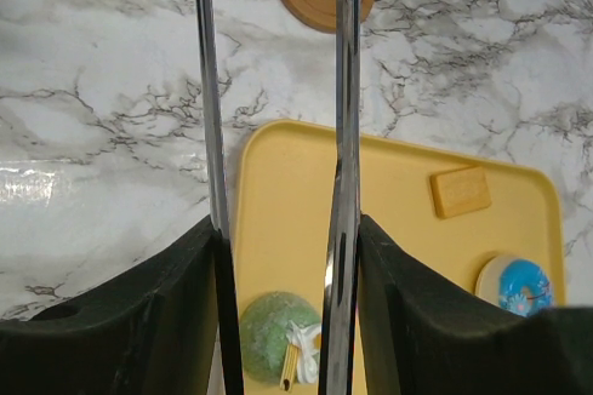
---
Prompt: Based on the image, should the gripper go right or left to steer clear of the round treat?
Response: left

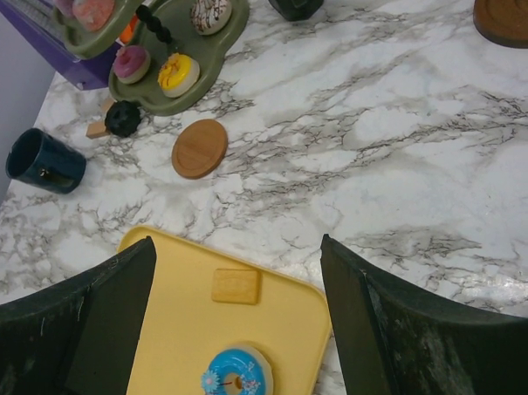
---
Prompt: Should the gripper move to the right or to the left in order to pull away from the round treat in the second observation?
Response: right

